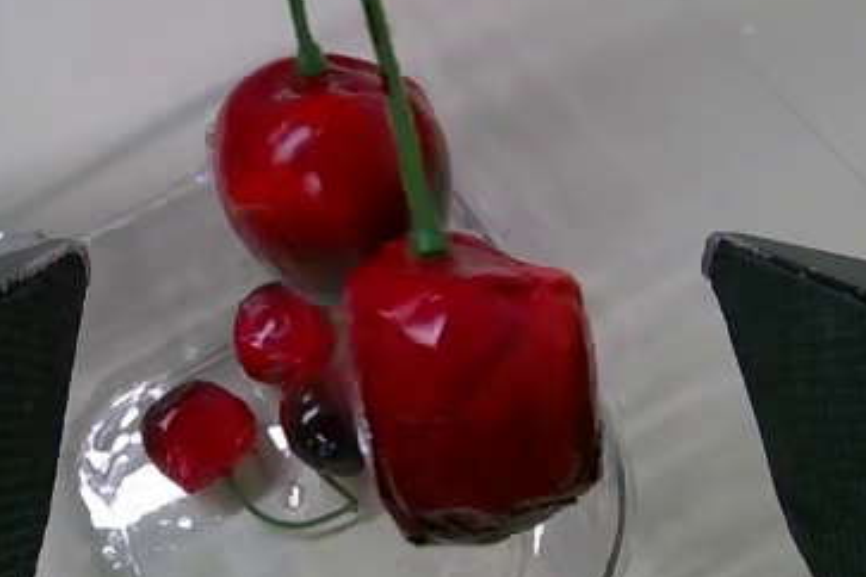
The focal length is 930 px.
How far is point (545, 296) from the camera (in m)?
0.087
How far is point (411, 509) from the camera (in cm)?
8.9
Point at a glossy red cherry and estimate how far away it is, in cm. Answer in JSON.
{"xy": [201, 427], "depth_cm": 25.8}
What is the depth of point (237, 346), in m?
0.272
